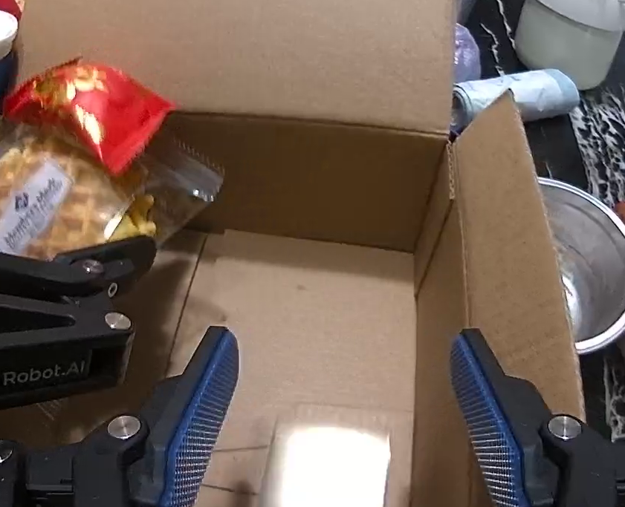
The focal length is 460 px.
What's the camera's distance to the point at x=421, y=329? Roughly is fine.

21 cm

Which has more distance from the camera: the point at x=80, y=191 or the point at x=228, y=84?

the point at x=228, y=84

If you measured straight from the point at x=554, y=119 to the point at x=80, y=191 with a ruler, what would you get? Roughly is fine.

35 cm

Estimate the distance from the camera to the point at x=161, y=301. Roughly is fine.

23 cm

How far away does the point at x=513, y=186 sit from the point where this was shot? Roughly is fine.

13 cm

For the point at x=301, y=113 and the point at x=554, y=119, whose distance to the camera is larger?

the point at x=554, y=119

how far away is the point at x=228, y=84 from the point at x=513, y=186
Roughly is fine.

13 cm

